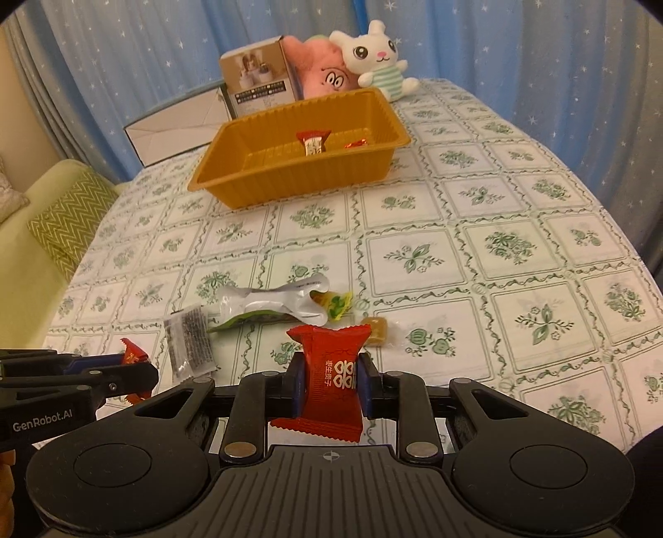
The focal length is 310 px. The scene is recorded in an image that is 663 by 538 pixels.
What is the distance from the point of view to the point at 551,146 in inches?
26.97

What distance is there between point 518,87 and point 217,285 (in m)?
0.917

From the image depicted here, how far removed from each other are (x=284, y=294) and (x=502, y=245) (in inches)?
8.34

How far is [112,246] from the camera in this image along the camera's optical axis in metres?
0.433

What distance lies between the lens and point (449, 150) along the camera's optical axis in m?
0.392

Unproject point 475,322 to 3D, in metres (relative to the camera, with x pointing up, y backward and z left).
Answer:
(-0.029, -0.227, -0.115)

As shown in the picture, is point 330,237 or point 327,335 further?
point 330,237

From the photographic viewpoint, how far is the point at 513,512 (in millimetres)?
35

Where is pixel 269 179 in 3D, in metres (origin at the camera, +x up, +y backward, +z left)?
(0.128, -0.350, 0.073)

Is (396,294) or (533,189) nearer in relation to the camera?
(396,294)

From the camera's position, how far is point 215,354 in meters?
0.260

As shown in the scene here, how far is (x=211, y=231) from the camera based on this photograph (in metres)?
0.383

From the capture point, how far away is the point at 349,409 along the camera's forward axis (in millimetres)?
133

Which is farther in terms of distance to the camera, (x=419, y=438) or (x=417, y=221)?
(x=417, y=221)

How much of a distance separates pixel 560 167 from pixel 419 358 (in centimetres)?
36.1

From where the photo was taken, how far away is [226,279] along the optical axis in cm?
31.8

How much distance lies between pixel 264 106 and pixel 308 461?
68.0cm
